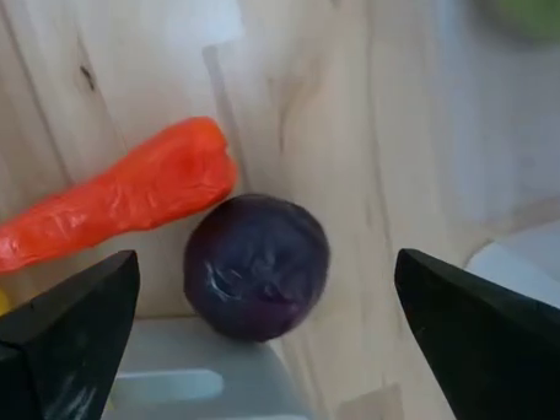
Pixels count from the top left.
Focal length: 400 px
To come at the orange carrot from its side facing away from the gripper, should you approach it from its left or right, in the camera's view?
left
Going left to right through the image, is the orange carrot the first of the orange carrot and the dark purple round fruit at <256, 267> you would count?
yes
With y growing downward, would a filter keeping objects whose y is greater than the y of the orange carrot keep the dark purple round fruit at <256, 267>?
yes
